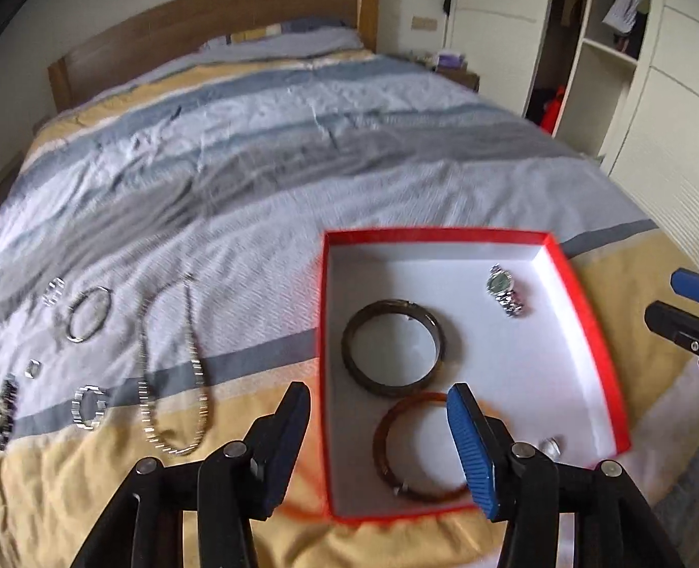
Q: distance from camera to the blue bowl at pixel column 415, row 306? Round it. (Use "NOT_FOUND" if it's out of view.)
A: NOT_FOUND
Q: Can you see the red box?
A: yep
